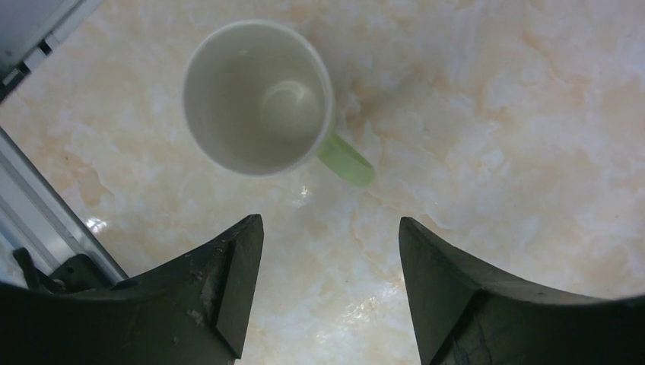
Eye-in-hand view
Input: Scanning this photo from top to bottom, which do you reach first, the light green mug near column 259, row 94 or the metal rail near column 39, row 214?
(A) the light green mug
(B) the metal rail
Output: A
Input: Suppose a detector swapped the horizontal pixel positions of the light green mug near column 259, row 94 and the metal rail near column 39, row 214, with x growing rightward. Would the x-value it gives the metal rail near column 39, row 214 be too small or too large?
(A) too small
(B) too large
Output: B
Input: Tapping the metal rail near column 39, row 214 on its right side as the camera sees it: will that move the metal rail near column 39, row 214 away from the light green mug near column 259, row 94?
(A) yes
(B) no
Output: A
